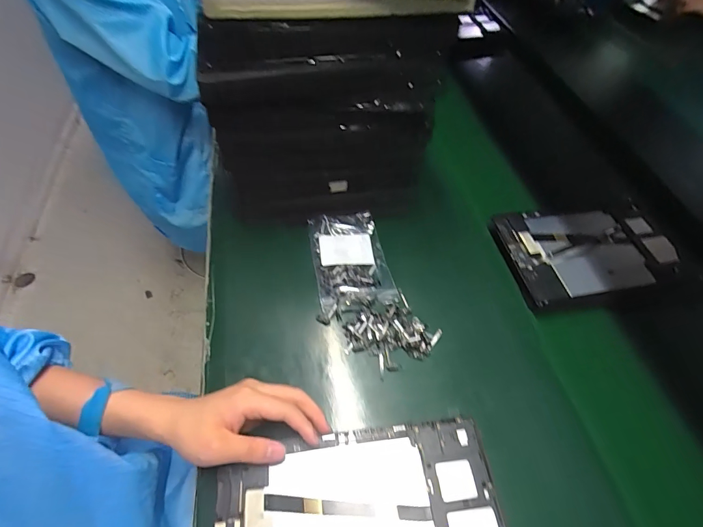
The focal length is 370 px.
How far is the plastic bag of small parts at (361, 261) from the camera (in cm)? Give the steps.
Edge pixels: (332, 215), (358, 309)
Actual span: about 13.1 cm
Span in pixels = sqrt((358 - 332)^2 + (309 - 215)^2) = 98 px
Depth = focal length * actual span / span in pixels = 370 * 13.1 / 98 = 49.5 cm
